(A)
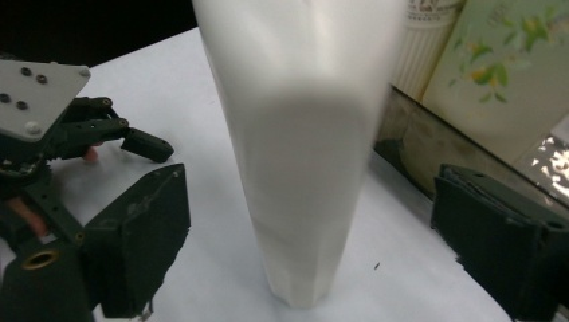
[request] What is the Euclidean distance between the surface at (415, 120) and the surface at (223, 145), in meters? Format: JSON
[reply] {"value_m": 0.171}
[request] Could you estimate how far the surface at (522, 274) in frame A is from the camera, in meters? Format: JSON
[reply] {"value_m": 0.061}
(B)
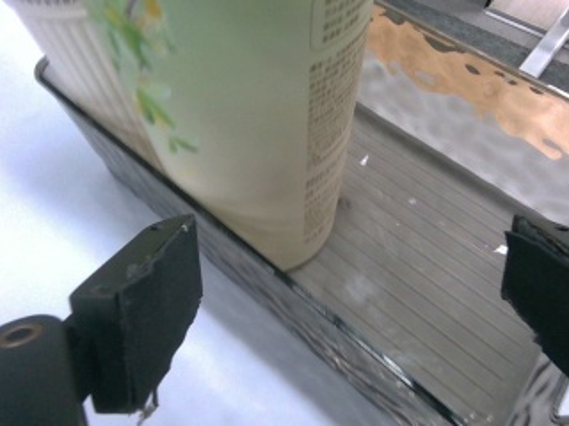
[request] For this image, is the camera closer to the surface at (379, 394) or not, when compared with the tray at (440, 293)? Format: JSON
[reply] {"value": true}
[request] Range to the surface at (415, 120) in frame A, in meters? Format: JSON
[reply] {"value_m": 0.207}
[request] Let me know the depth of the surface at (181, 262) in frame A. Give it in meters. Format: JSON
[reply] {"value_m": 0.220}
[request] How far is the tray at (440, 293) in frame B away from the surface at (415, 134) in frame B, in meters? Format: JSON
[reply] {"value_m": 0.108}
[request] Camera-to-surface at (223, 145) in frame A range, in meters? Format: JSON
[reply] {"value_m": 0.284}
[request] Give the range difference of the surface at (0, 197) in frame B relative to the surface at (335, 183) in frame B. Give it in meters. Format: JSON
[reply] {"value_m": 0.080}
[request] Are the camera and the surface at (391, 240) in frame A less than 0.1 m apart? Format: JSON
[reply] {"value": false}
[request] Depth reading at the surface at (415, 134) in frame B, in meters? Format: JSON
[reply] {"value_m": 0.250}
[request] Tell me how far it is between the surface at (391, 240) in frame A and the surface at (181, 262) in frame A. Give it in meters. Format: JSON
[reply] {"value_m": 0.160}
